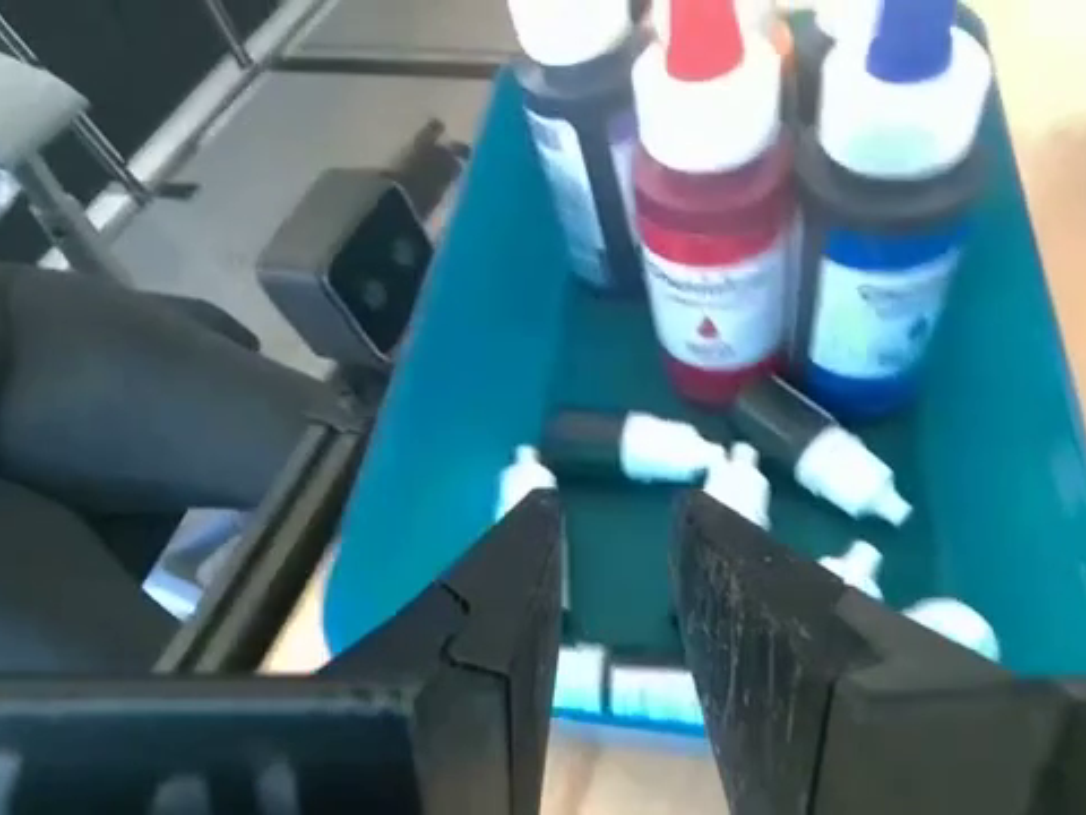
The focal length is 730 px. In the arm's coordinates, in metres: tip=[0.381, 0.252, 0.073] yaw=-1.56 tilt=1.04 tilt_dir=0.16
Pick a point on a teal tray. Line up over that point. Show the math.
Teal tray: pixel (1069, 535)
Spot straight below the gripper: (674, 662)
Offset right in the image ≈ 0.070 m
Offset up in the image ≈ 0.004 m
Image right, in the arm's axes = (cos(yaw), sin(yaw)) = (cos(-1.56), sin(-1.56)) = (0.011, -1.000)
Image up, in the arm's axes = (-sin(yaw), cos(yaw)) = (1.000, 0.011)
Move = offset right × image right + offset up × image up = 0.070 × (0.011, -1.000) + 0.004 × (1.000, 0.011) = (0.005, -0.070) m
Goal = tip + move = (0.381, 0.252) + (0.005, -0.070) = (0.386, 0.182) m
Length of the move = √(0.005² + (-0.070)²) = 0.070 m
Already lined up (within 0.02 m)? 0.070 ≥ 0.02, so no
